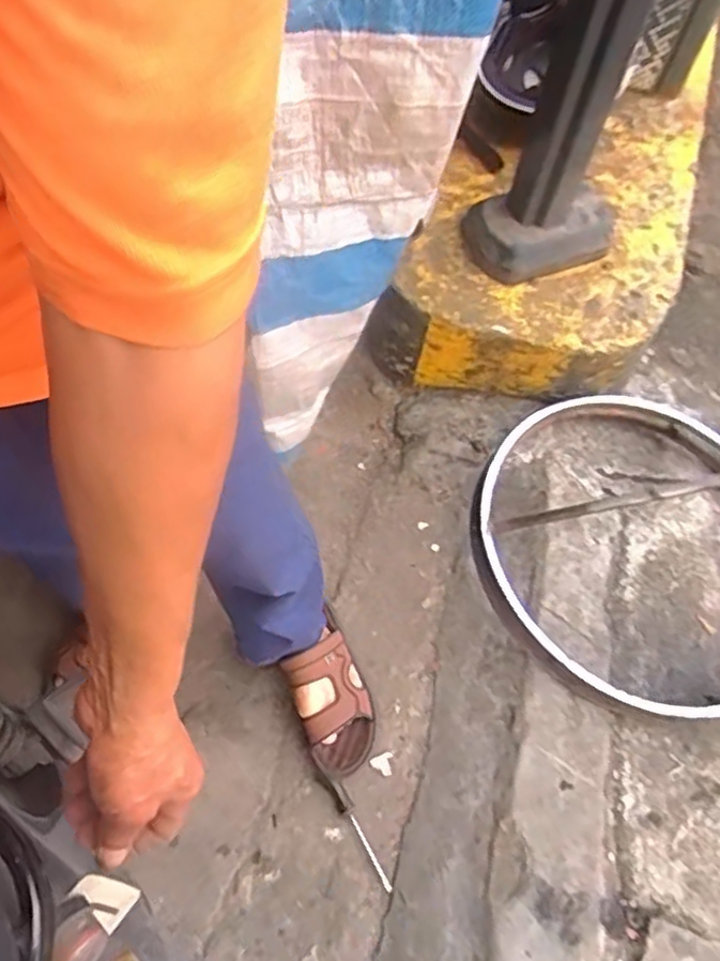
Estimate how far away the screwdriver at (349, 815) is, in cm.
91.7
